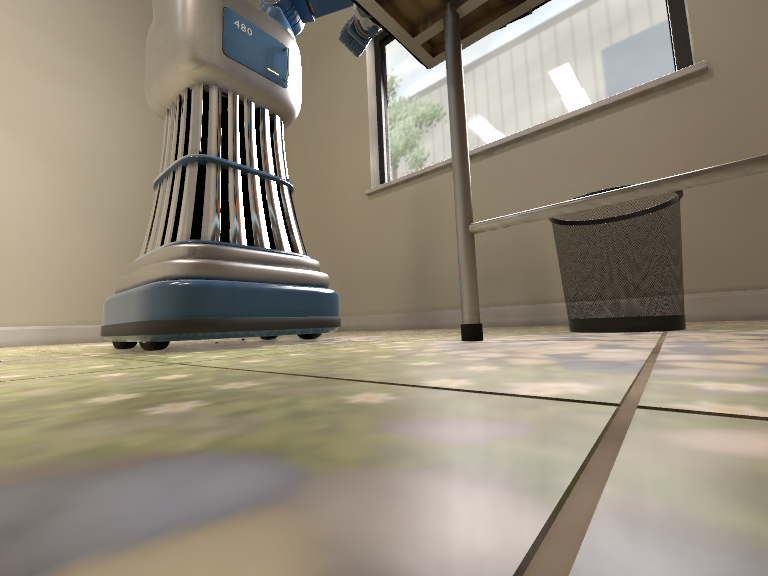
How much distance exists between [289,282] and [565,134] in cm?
145.0

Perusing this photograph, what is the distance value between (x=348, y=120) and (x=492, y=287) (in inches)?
64.89

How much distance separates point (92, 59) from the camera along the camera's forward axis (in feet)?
6.983

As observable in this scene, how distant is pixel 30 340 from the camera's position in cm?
180.3

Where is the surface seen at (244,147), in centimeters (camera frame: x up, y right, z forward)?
(36.6, -36.3, 92.1)

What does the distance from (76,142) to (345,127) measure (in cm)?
161.7

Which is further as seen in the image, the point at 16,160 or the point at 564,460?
the point at 16,160

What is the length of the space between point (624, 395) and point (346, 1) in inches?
54.64

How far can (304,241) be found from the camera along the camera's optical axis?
283.3cm

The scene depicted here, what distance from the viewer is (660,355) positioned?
293 millimetres

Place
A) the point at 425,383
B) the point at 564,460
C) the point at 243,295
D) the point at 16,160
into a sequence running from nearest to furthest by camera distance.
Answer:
the point at 564,460
the point at 425,383
the point at 243,295
the point at 16,160

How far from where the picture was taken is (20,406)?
0.183 meters

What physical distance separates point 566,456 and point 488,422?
0.111 feet

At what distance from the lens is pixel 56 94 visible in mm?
1986

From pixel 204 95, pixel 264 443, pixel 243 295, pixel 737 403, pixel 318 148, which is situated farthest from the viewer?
pixel 318 148

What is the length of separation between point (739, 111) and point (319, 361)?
170.7 centimetres

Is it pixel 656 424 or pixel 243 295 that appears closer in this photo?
pixel 656 424

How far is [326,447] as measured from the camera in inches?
4.01

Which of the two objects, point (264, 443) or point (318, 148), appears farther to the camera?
point (318, 148)

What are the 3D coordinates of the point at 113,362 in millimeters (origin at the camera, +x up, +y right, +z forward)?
(-97, -352, 460)

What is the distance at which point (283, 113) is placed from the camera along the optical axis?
101.7 cm

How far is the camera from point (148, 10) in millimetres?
2392

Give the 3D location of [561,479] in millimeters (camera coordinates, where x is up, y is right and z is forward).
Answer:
(-41, 38, 76)
